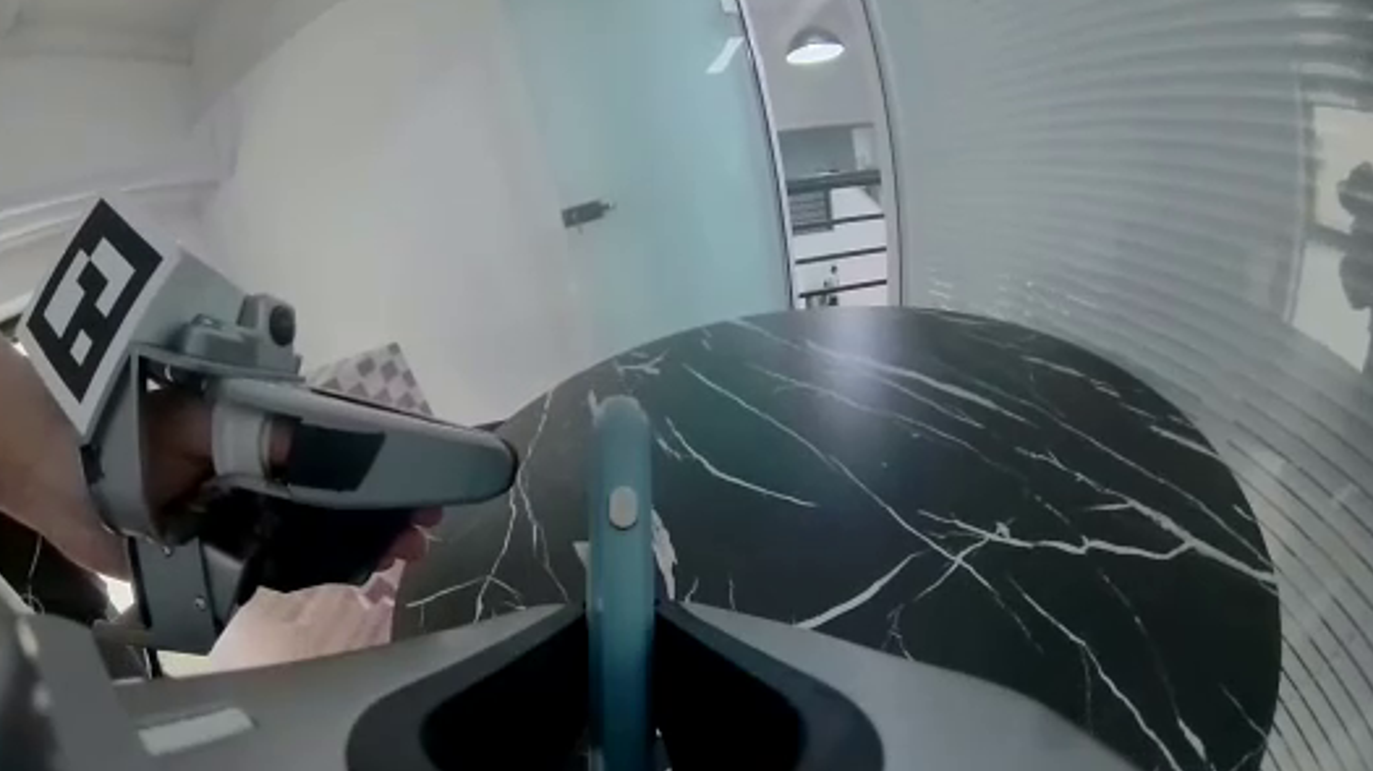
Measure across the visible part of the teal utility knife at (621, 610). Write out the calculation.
Real size ≈ 1.6 cm
Edges: (589, 610), (655, 610)
Size in the image = 655 - 589 = 66 px
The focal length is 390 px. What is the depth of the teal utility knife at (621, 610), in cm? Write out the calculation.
Depth = focal length * real size / size in the image = 390 * 1.6 / 66 = 9.5 cm
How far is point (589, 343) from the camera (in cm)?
184.6
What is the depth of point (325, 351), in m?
1.934
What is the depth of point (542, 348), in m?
1.871
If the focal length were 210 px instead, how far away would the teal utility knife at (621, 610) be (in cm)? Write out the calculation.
Depth = focal length * real size / size in the image = 210 * 1.6 / 66 = 5.1 cm
